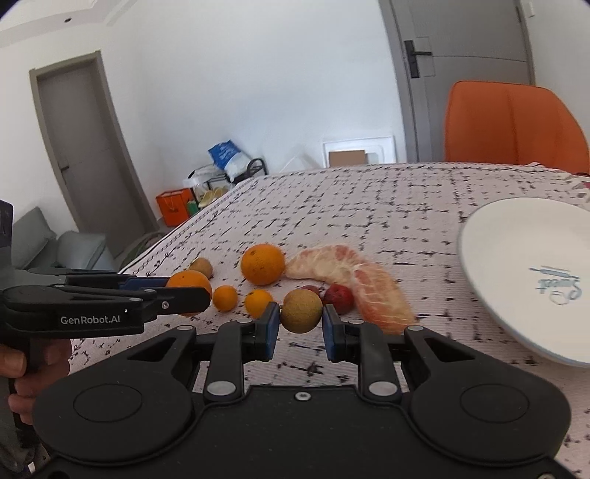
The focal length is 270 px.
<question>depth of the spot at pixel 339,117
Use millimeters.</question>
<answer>1592 mm</answer>
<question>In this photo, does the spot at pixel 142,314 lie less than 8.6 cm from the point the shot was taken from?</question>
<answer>Nope</answer>
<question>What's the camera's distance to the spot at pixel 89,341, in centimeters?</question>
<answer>22.7 cm</answer>
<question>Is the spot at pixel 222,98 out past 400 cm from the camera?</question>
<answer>Nope</answer>
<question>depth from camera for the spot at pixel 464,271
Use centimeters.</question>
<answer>16.2 cm</answer>
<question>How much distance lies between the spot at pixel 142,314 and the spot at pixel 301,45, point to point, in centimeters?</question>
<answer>178.9 cm</answer>
